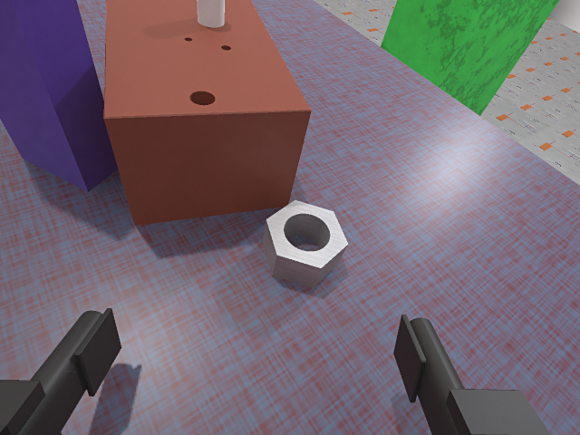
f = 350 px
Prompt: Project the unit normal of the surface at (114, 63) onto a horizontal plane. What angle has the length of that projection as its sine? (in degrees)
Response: approximately 0 deg

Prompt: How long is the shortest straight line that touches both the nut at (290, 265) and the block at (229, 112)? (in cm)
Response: approximately 1.2 centimeters

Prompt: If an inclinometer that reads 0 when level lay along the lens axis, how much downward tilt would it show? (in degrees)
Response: approximately 50 deg

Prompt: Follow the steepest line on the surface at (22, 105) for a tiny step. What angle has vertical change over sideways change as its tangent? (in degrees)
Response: approximately 90 deg

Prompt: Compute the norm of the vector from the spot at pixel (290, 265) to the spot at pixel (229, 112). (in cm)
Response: approximately 7.7 centimeters

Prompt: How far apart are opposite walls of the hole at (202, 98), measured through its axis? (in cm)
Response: approximately 1.1 centimeters

